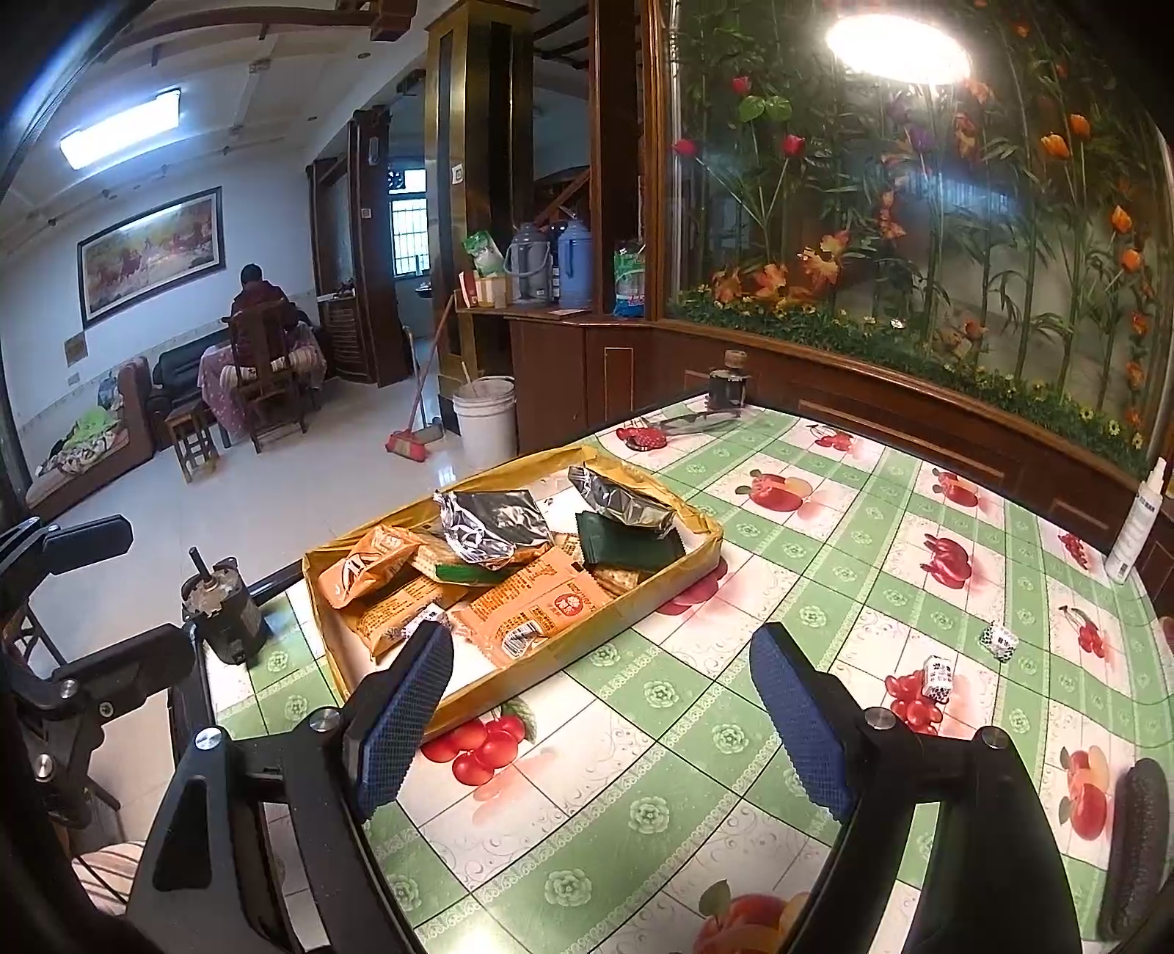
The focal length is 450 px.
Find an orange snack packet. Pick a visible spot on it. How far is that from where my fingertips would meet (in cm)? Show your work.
Where the fingertips would meet: pixel (602, 630), depth ≈ 12.9 cm
Orange snack packet: pixel (548, 594), depth ≈ 28.3 cm
Ahead = object depth - fingertip depth = 28.3 - 12.9 = 15.4 cm
Right of the fingertips ≈ -3.3 cm
Down from the fingertips ≈ 2.0 cm
Total distance = √(ahead² + right² + down²) = √(15.4² + (-3.3)² + 2.0²) = 15.9 cm
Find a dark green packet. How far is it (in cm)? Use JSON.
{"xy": [609, 544], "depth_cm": 32.3}
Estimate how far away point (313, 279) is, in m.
3.675
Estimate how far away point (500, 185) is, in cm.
177.3
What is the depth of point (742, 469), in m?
0.504
